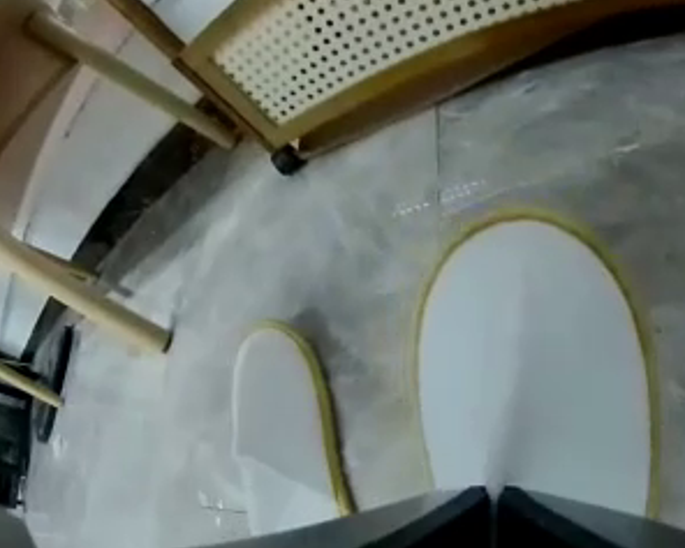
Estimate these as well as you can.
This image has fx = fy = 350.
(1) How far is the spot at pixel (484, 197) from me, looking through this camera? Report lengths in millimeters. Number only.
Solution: 255
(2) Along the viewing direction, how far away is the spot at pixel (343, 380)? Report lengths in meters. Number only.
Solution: 0.265
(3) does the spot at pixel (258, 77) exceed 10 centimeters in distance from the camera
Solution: Yes
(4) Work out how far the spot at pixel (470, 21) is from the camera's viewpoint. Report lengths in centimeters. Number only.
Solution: 26.7
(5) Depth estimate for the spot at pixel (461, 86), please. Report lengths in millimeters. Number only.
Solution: 331
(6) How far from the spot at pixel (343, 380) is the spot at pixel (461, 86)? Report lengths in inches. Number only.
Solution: 11.9
